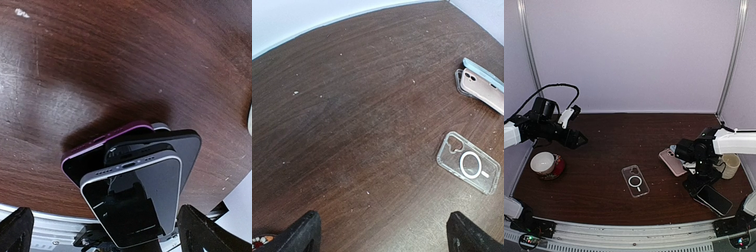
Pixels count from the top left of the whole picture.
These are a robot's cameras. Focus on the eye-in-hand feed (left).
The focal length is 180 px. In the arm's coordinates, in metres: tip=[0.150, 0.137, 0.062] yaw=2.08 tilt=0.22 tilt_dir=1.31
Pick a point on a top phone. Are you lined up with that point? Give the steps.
Top phone: at (136, 199)
Going straight down, the gripper lands at: (99, 190)
Gap right in the picture ≈ 0.027 m
Gap up in the picture ≈ -0.019 m
Picture right, in the arm's axes = (cos(yaw), sin(yaw)) = (cos(2.08), sin(2.08)) = (-0.487, 0.873)
Picture up, in the arm's axes = (-sin(yaw), cos(yaw)) = (-0.873, -0.487)
Move = gap right × picture right + gap up × picture up = 0.027 × (-0.487, 0.873) + (-0.019) × (-0.873, -0.487) = (0.003, 0.033) m
New position = tip + move = (0.150, 0.137) + (0.003, 0.033) = (0.153, 0.170) m
Distance to move = √(0.003² + 0.033²) = 0.033 m
Lined up (within 0.02 m)? 0.033 ≥ 0.02, so no
